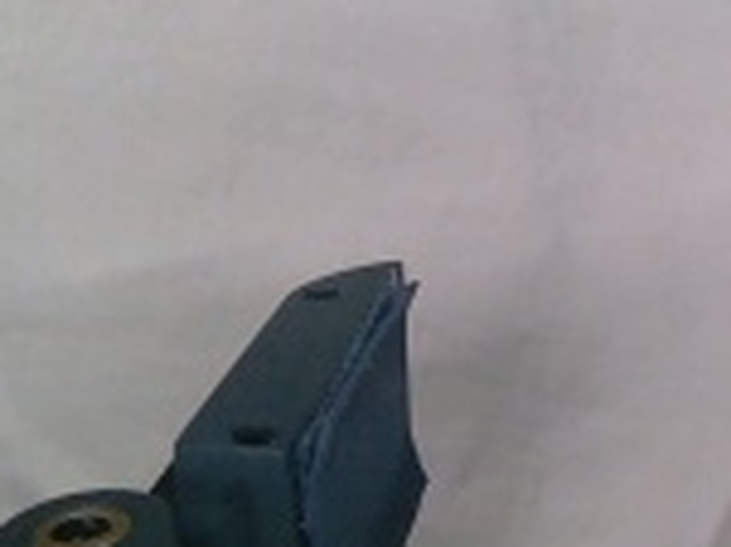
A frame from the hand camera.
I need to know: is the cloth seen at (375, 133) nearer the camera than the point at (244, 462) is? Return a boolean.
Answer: false
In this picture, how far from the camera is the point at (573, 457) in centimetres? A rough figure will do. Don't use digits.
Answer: sixteen centimetres
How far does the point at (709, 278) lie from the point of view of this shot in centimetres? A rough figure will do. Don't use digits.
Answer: eighteen centimetres
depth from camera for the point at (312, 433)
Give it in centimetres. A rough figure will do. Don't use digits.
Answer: eight centimetres
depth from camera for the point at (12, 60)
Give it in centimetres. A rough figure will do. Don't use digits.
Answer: fifteen centimetres
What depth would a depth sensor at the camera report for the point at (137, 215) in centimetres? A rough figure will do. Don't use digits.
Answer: fifteen centimetres
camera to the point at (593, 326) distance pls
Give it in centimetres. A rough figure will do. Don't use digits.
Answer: sixteen centimetres
